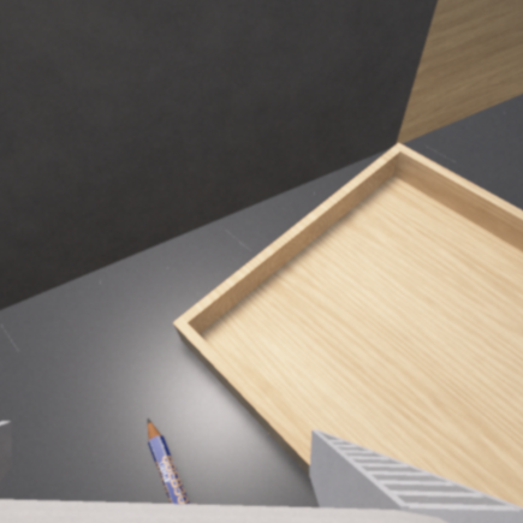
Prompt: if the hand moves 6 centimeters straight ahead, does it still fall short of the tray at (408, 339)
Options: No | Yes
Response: Yes

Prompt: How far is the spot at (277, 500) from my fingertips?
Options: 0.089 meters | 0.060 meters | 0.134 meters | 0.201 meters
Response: 0.134 meters

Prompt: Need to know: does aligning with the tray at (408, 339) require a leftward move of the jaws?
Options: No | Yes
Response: No

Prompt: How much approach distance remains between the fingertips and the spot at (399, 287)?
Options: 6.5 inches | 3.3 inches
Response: 6.5 inches

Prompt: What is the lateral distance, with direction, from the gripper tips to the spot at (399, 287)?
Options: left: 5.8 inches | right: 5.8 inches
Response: right: 5.8 inches

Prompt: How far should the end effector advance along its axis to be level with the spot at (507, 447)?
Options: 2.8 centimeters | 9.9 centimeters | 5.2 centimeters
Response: 9.9 centimeters

